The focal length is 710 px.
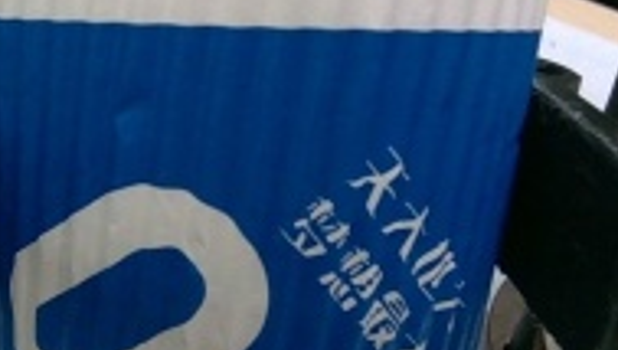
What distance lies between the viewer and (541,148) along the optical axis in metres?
0.092

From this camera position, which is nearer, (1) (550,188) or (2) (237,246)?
(2) (237,246)

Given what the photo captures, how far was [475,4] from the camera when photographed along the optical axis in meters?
0.067

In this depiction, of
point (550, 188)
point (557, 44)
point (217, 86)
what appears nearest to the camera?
point (217, 86)

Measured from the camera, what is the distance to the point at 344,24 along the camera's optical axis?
0.201 ft

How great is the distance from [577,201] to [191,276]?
1.77 inches

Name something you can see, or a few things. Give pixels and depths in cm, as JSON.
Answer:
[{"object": "ribbed cup", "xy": [246, 152], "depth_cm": 6.2}]

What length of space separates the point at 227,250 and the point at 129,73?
0.019m

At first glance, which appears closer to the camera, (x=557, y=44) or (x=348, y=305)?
(x=348, y=305)

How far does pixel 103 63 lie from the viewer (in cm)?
5.8

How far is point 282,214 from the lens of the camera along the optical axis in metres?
0.066

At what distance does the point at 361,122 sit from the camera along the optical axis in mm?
65

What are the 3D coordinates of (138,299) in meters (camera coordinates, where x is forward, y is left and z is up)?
(0.068, 0.016, -0.012)

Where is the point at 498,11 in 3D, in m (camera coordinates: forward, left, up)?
(0.070, -0.017, 0.015)

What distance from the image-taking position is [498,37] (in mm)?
72

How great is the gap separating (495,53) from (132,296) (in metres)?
0.042

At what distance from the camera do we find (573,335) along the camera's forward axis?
8.9 cm
